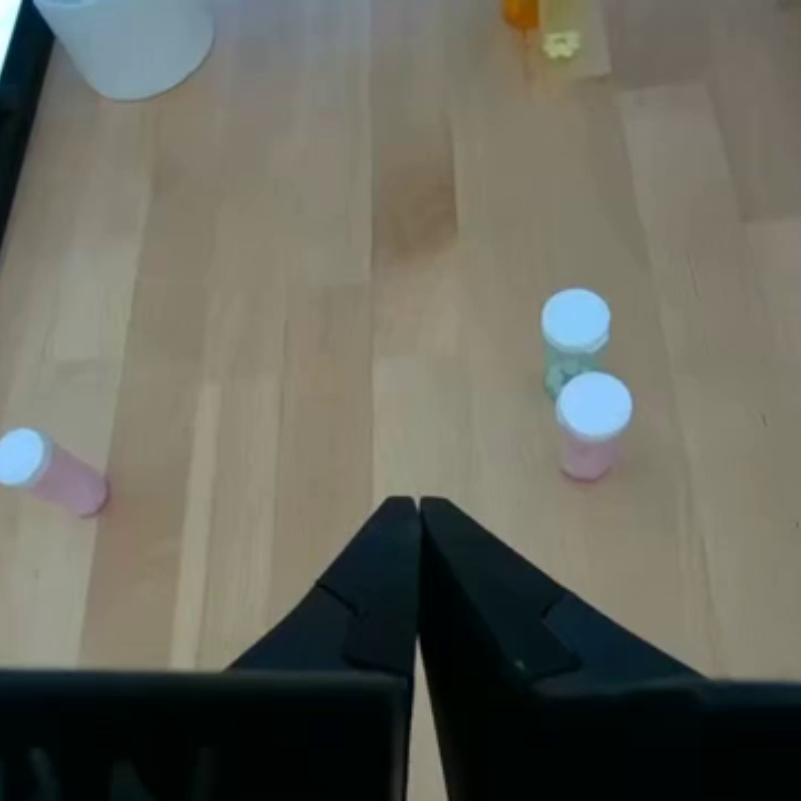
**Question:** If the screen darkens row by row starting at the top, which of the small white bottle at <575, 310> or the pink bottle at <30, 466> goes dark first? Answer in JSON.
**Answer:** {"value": "the small white bottle"}

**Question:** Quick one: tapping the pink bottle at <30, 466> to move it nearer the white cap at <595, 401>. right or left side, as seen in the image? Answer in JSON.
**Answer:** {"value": "left"}

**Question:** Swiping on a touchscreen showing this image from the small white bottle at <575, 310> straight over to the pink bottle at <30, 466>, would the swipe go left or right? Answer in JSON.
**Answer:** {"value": "left"}

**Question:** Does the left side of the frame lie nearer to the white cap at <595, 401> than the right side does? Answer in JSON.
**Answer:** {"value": "no"}

